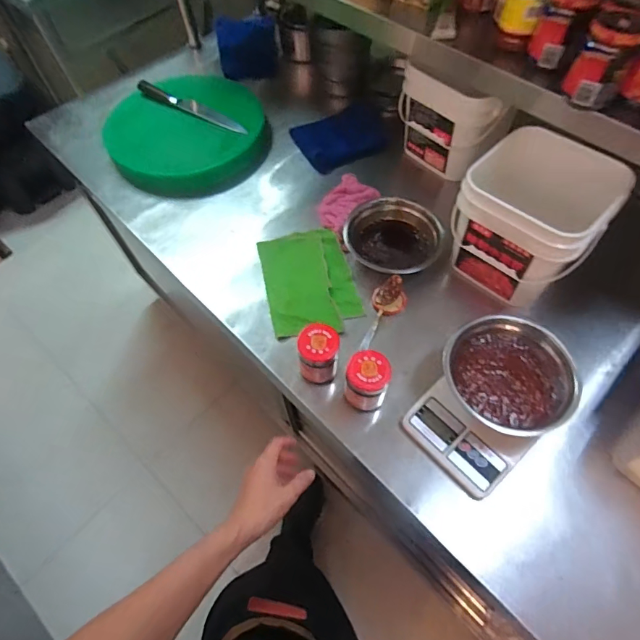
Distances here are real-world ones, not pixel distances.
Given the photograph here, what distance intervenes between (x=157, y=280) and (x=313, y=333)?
1.000m

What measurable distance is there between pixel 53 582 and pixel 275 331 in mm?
1153

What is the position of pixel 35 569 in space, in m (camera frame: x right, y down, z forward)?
(-0.837, 0.735, 1.256)

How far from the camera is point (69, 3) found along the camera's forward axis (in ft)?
5.220

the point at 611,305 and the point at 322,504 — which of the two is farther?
the point at 322,504

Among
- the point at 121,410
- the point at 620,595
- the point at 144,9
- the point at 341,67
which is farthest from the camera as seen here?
the point at 144,9

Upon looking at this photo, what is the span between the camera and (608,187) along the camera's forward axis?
657mm

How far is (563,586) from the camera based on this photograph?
544 mm

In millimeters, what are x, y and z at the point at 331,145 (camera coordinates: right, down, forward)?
(28, -404, 989)

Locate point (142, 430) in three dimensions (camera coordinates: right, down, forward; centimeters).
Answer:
(-62.3, 38.8, 150.0)

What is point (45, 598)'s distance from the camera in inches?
48.47

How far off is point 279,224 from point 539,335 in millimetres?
549

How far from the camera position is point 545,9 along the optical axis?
585 mm

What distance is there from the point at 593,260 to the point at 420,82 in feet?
1.568

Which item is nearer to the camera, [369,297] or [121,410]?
[369,297]

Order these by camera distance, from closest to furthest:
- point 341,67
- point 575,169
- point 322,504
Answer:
point 575,169, point 341,67, point 322,504

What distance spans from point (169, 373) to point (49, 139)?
31.74 inches

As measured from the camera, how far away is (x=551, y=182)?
703mm

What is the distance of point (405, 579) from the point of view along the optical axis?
4.031 feet

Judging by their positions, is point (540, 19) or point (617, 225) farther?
point (617, 225)

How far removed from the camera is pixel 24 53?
192.6cm

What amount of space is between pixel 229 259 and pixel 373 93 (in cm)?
59.1

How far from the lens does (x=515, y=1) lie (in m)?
0.607
